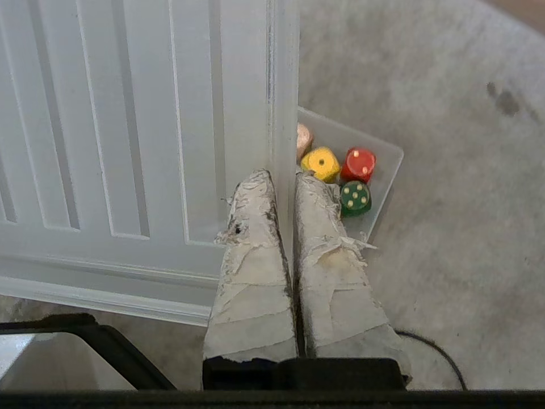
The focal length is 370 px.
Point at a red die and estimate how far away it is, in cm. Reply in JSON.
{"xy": [359, 163], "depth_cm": 59.6}
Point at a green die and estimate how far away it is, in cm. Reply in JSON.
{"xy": [355, 197], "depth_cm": 58.6}
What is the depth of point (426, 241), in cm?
61.2
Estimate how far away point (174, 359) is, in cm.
60.6
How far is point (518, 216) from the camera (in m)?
0.607
